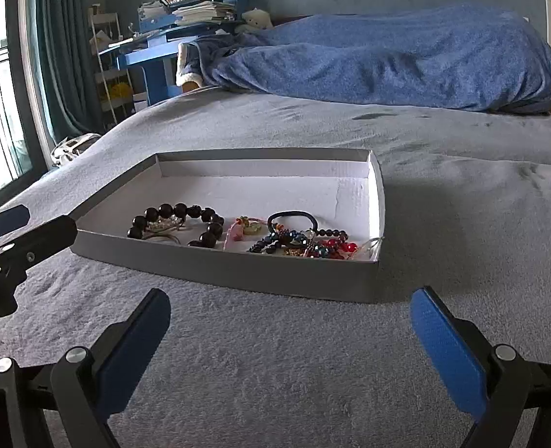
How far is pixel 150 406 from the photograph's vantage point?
0.432 feet

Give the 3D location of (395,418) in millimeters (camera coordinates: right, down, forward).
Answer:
(57, 97, 116)

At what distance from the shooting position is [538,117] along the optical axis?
619 millimetres

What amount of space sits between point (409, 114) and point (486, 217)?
0.48m

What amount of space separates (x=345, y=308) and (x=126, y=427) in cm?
15.3

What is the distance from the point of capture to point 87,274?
0.23m

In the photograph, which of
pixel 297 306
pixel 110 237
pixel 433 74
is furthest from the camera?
pixel 433 74

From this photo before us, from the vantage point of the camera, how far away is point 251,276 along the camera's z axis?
0.644ft

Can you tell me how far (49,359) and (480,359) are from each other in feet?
0.80

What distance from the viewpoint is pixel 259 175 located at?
36.6 centimetres

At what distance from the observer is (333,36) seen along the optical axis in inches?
39.00

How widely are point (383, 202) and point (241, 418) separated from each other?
0.18 m

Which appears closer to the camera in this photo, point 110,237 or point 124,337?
point 124,337

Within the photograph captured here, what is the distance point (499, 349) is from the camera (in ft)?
0.20

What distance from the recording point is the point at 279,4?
57.08 inches

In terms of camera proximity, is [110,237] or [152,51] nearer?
[110,237]

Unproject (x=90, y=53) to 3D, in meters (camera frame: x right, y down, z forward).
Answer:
(-1.368, -1.213, 1.617)

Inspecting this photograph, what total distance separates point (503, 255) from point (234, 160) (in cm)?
31.4

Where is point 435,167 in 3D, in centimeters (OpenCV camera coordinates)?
(21.7, -7.5, 36.0)

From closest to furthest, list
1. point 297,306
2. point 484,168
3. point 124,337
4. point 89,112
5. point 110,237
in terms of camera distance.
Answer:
point 124,337, point 297,306, point 110,237, point 484,168, point 89,112

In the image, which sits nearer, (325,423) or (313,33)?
(325,423)

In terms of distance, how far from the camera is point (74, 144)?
1.52 m

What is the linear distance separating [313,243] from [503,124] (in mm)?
667
